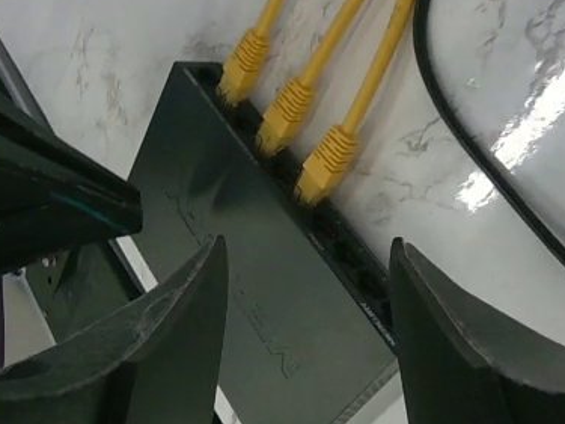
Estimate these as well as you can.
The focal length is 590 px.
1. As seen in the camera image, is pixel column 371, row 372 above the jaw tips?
no
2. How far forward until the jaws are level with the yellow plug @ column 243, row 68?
4.4 inches
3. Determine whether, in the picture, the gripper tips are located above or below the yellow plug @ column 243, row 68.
below
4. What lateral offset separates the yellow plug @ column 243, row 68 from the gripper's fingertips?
1.1 inches left
